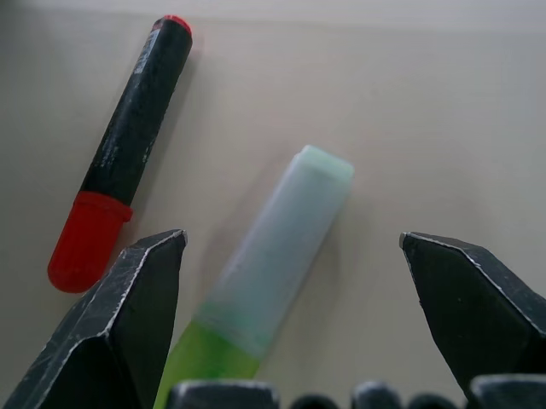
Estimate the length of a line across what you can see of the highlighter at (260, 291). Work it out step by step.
Real size ≈ 2.6 cm
Opposite edges: (225, 269), (288, 309)
Apparent size = sqrt((288 - 225)^2 + (309 - 269)^2) = 75 px
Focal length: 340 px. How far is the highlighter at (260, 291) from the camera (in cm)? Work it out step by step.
Depth = focal length * real size / apparent size = 340 * 2.6 / 75 = 11.8 cm
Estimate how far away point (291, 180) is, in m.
0.129
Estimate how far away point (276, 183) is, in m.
0.137
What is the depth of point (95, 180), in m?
0.122
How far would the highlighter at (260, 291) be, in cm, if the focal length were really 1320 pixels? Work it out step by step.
Depth = focal length * real size / apparent size = 1320 * 2.6 / 75 = 45.8 cm
